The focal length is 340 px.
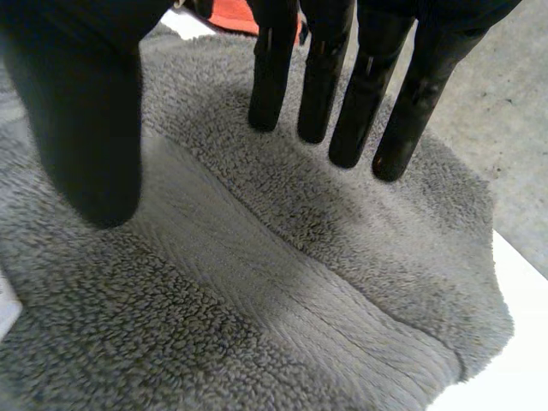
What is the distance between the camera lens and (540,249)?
1.867 ft

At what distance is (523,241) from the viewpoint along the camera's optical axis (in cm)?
58.3

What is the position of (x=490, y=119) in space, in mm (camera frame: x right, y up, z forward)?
(386, 147, 589)

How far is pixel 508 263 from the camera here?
0.495m

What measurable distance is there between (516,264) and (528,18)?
39.5 centimetres

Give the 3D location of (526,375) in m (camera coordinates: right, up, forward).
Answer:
(0.212, -0.144, 0.278)

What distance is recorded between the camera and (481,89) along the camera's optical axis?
59.0 centimetres

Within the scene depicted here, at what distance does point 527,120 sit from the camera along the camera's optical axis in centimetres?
55.8

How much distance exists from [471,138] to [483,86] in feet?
0.295

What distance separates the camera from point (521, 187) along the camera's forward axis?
0.574 metres

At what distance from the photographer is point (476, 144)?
607mm

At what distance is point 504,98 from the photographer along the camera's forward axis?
0.572 metres

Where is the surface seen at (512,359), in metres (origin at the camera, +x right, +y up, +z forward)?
(0.206, -0.133, 0.285)

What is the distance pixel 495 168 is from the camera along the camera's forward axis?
23.40 inches
